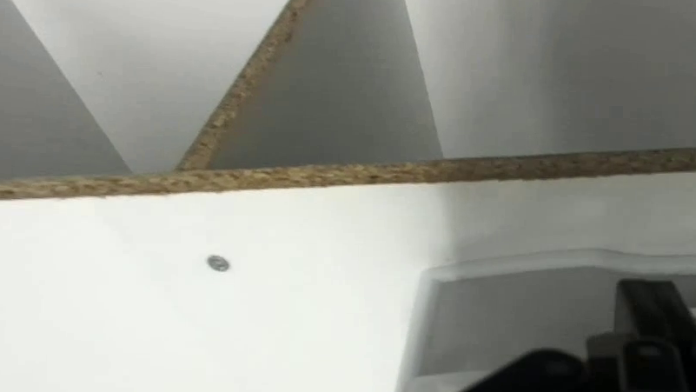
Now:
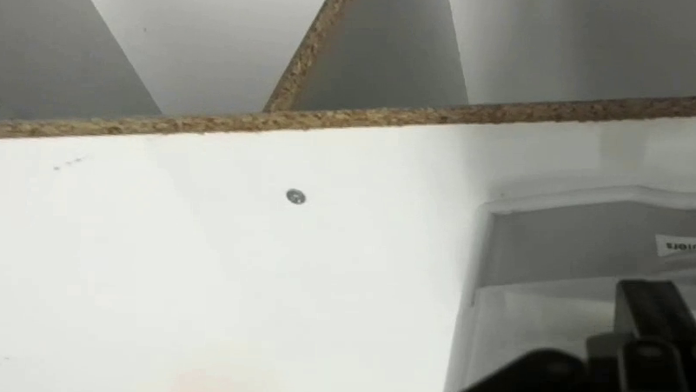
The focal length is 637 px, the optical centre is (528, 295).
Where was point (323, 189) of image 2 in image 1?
[248, 254]
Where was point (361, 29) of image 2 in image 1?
[304, 76]
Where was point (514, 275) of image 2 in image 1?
[456, 356]
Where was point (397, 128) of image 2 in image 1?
[322, 189]
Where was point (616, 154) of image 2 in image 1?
[571, 214]
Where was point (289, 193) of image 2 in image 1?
[211, 260]
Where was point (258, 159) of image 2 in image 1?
[171, 224]
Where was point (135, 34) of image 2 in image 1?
[92, 78]
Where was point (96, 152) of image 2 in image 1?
out of view
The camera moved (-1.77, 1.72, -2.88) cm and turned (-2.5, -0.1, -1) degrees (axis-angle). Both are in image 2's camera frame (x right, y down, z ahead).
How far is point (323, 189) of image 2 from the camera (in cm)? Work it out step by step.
Match in image 1: (248, 254)
Lens distortion: small
With the camera's turn undone = (248, 254) rotated by (2.5, 0.1, 1) degrees = (249, 221)
Parallax in x = 249 - 323 = -74 px
Pixels from centre = 249 - 528 = -279 px
Depth = (focal length · move right - pixels from centre · move ahead) / parallax = (637 · (-1.77) - (-279) · (-2.88)) / (-74) = (-1127.49 - 803.52) / (-74) = -1931.01 / (-74) = 26.1 cm
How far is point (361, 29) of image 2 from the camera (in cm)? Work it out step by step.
Match in image 1: (304, 76)
Lens distortion: small
With the camera's turn undone = (304, 76) rotated by (2.5, 0.1, 1) degrees = (306, 41)
Parallax in x = 306 - 361 = -55 px
Pixels from centre = 306 - 528 = -222 px
Depth = (focal length · move right - pixels from centre · move ahead) / parallax = (637 · (-1.77) - (-222) · (-2.88)) / (-55) = (-1127.49 - 639.36) / (-55) = -1766.85 / (-55) = 32.1 cm
